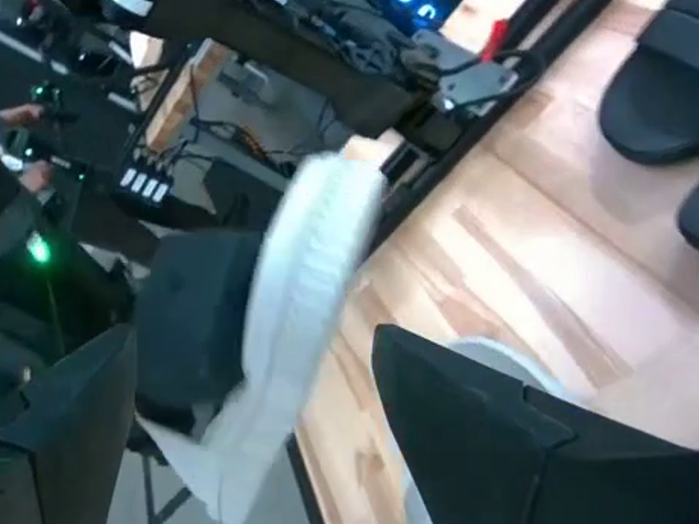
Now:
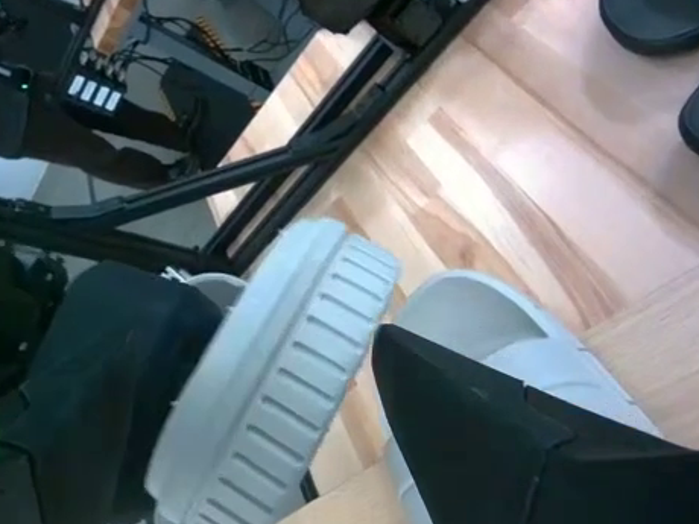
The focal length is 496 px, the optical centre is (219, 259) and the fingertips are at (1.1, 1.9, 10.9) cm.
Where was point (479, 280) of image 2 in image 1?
[494, 347]
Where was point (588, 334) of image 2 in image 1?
[593, 395]
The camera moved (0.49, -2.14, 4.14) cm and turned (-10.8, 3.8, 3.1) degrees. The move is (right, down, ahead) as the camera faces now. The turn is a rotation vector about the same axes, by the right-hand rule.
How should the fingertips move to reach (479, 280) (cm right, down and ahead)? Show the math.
Match in image 1: (494, 347)
Lens distortion: small
With the camera's turn undone = (494, 347) rotated by (10.8, -3.8, -3.1) degrees = (451, 238)
Shift in y = 238 - 280 = -42 px
Pixels from centre = 238 - 259 = -21 px
Depth = (focal length * move down - pixels from centre * move ahead) / shift = (496 * (-2.14) - (-21) * 4.14) / (-42) = (-1061.44 - (-86.94)) / (-42) = -974.5 / (-42) = 23.2 cm
Right of the camera = (x - centre x) * depth / focal length = (479 - 219) * 23.2 / 496 = 12.2 cm
Down from the camera = (y - centre y) * depth / focal length = (280 - 259) * 23.2 / 496 = 1.0 cm
From the fingertips = (right, down, depth) - fingertips = (12.2, 1.0, 23.2) - (1.1, 1.9, 10.9) = (11.1, -0.9, 12.3) cm
Between the fingers? no
